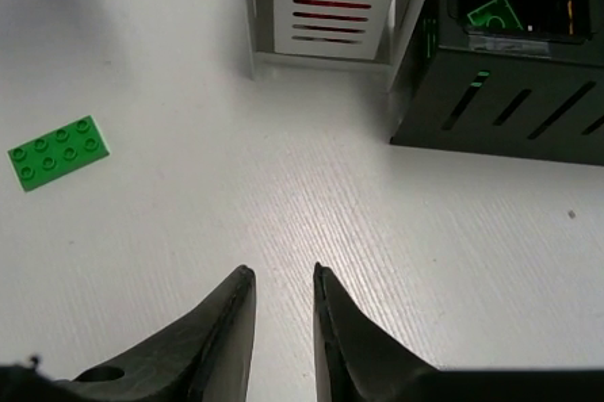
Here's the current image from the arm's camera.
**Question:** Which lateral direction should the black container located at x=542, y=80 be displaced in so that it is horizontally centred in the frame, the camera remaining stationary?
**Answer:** left

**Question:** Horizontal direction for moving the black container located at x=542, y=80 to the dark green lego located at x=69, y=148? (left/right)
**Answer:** left

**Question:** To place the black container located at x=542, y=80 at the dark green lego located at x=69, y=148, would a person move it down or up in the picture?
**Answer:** down

